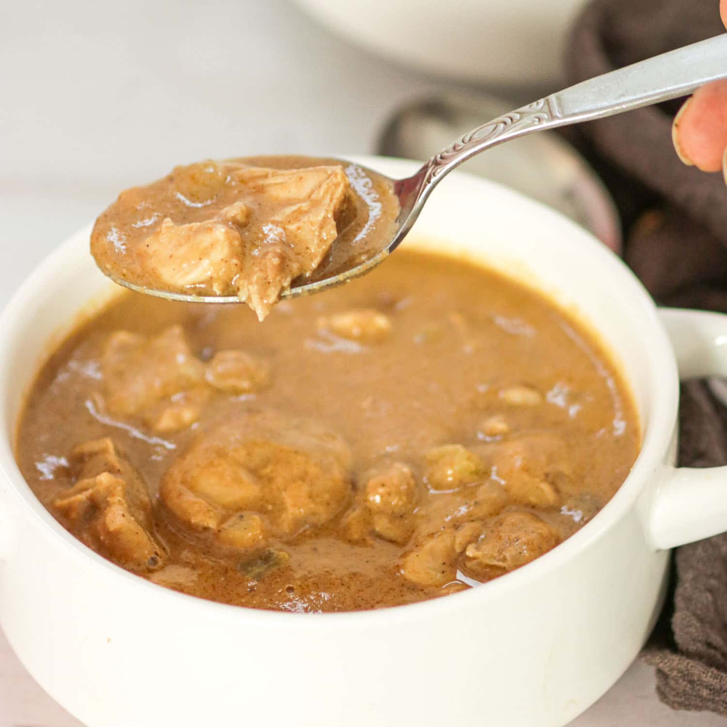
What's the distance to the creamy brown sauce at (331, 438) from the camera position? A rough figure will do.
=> approx. 30 cm
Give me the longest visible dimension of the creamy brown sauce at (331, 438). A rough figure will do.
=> approx. 12 cm
